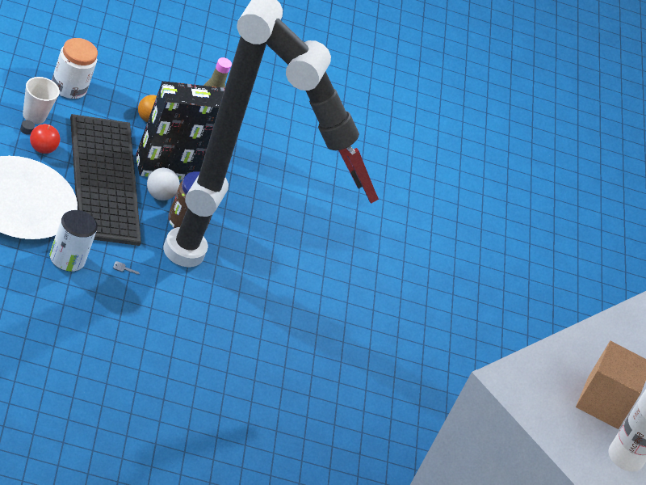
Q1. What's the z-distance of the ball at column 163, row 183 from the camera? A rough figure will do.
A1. 4.8 m

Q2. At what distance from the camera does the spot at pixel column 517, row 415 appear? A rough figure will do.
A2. 3.5 m

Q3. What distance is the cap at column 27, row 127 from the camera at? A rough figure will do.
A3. 4.8 m

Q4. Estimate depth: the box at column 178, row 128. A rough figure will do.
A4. 4.8 m

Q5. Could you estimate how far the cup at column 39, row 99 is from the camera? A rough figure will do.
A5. 4.8 m

